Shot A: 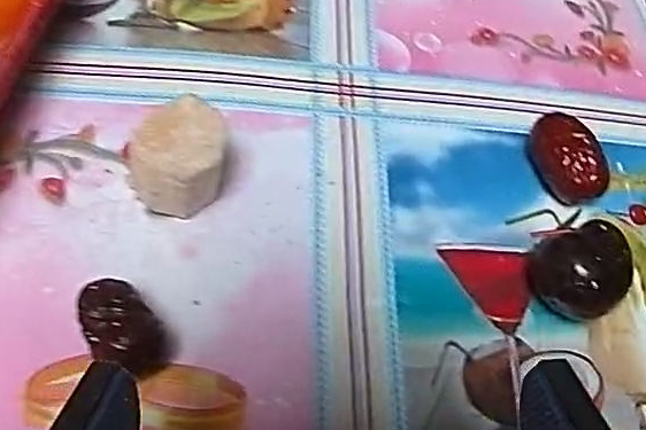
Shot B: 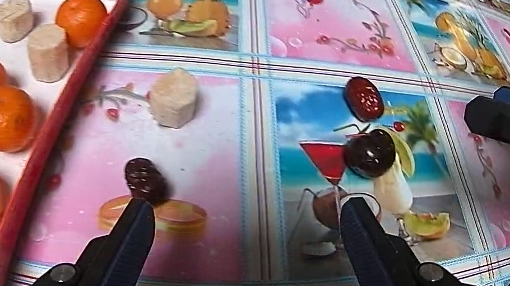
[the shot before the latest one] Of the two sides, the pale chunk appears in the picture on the left.
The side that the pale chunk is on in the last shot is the left.
